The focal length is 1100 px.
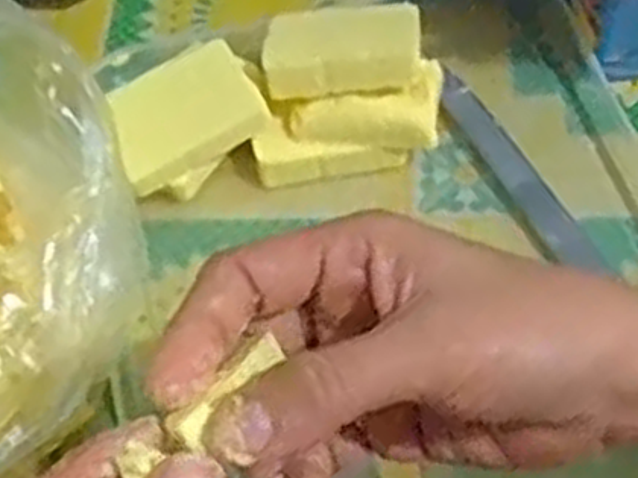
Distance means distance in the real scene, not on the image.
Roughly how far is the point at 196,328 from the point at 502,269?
0.08m

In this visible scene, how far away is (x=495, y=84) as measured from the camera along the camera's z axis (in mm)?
523

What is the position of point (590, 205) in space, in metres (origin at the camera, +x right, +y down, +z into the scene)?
(0.121, -0.015, 0.480)

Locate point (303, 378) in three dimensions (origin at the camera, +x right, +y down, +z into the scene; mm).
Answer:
(-3, 33, 268)

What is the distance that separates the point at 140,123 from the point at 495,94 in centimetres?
16.4

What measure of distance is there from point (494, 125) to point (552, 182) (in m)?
0.04

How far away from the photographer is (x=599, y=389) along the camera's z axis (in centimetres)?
28.8

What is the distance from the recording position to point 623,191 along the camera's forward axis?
482mm

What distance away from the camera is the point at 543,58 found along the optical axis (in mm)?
531

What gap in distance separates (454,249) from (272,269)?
0.05m

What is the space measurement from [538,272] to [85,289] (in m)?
0.15

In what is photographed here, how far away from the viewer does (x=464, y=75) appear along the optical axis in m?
0.53

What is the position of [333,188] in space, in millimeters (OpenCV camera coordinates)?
(8, -23, 501)

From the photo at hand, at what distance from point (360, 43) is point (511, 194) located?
3.70 inches

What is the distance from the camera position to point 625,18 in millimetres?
482

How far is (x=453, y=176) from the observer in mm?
499

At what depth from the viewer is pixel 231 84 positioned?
0.48 metres

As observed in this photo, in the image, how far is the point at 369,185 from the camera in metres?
0.50
